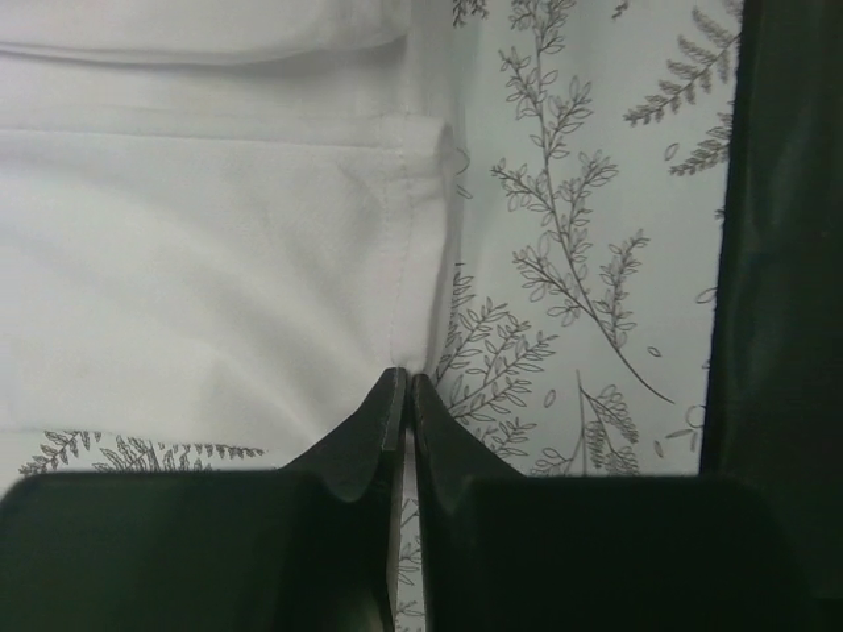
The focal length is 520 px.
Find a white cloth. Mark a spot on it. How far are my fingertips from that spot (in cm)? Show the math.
Where the fingertips would meet: at (406, 383), depth ≈ 14.9 cm
White cloth: at (220, 266), depth ≈ 15.9 cm
Forward = object depth - fingertip depth = 15.9 - 14.9 = 1.0 cm
Right of the fingertips ≈ -5.7 cm
Down from the fingertips ≈ -3.5 cm
Distance = √(forward² + right² + down²) = √(1.0² + (-5.7)² + (-3.5)²) = 6.8 cm
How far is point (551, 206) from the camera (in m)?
0.151
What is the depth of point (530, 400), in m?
0.158
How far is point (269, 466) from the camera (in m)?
0.169
